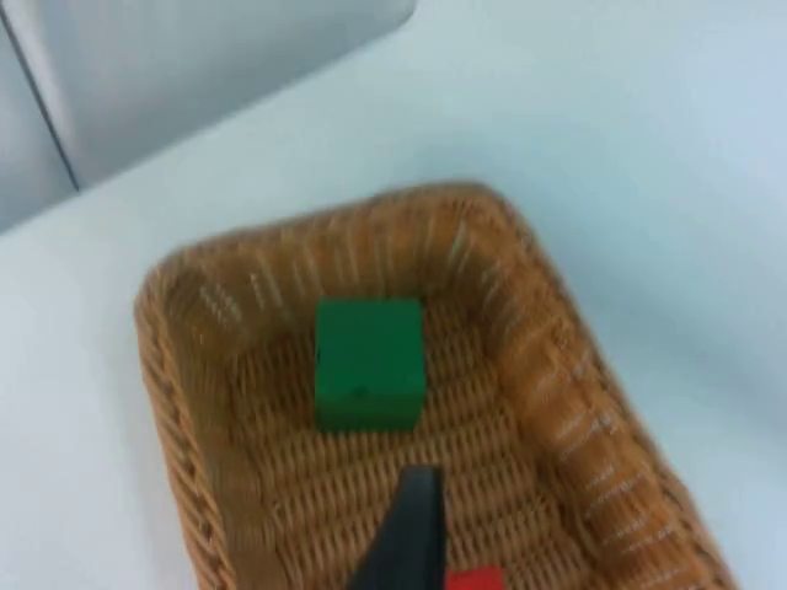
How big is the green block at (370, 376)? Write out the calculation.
Physical size ~ 6.3 cm
Endpoints: (370, 300), (370, 429)
Size in the image = 429 - 300 = 129 px
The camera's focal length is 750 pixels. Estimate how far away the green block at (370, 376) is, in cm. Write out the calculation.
Depth = focal length * physical size / size in the image = 750 * 6.3 / 129 = 36.6 cm
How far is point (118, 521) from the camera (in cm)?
35.7
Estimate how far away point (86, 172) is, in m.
0.479
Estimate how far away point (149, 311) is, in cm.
34.1
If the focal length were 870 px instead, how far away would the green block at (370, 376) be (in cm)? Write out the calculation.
Depth = focal length * physical size / size in the image = 870 * 6.3 / 129 = 42.5 cm
